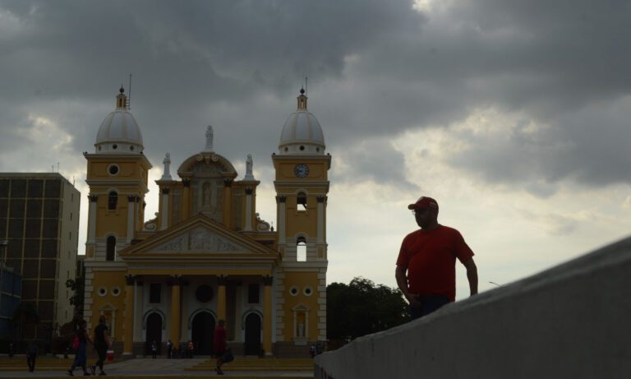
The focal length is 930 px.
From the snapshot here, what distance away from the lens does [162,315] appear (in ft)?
169

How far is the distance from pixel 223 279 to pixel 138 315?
5.50 metres

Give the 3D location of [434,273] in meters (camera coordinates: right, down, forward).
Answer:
(0.88, 0.62, 6.85)

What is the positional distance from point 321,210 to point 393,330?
5018 centimetres

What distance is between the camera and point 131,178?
5481cm

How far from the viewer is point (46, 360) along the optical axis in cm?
4131

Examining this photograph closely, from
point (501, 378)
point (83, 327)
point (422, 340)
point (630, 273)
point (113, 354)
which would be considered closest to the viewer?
point (630, 273)

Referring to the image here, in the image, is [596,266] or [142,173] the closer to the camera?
[596,266]

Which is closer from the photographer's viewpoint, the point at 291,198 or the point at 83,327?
the point at 83,327

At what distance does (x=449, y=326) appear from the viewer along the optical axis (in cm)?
251

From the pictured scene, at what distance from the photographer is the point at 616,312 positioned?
1.43 metres

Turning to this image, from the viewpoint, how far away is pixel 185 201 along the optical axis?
180 ft

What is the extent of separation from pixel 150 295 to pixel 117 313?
8.36 feet

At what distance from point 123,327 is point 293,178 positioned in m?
13.0

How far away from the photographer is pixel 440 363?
264cm

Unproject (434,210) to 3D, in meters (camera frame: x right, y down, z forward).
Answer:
(0.89, 0.16, 6.90)

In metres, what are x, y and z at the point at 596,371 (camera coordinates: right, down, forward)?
(0.45, 0.29, 1.47)

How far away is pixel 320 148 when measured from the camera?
184ft

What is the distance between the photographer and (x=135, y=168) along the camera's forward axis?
55.1 metres

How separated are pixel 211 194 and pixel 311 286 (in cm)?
829

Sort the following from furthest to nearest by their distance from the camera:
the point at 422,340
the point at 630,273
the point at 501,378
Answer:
the point at 422,340 > the point at 501,378 > the point at 630,273

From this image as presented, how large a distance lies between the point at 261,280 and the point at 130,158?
36.6 ft
